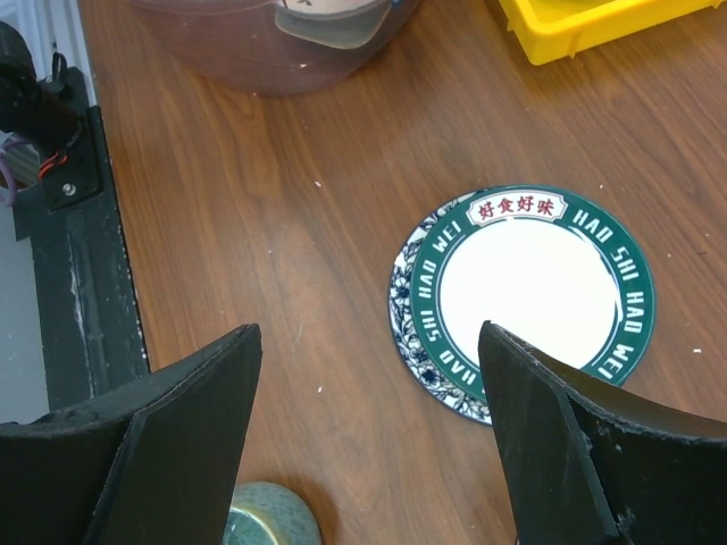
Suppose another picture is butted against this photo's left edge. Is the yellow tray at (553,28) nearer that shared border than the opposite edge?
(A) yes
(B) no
B
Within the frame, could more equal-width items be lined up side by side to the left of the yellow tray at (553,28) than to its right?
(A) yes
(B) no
A
